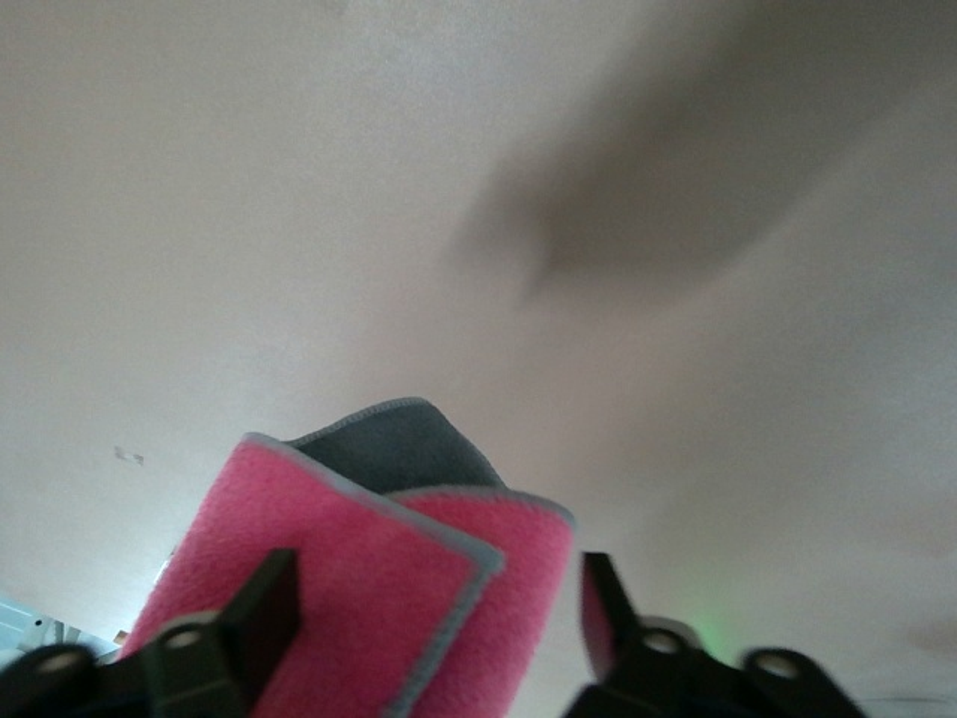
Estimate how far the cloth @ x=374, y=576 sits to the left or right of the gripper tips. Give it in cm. left: 1.7cm
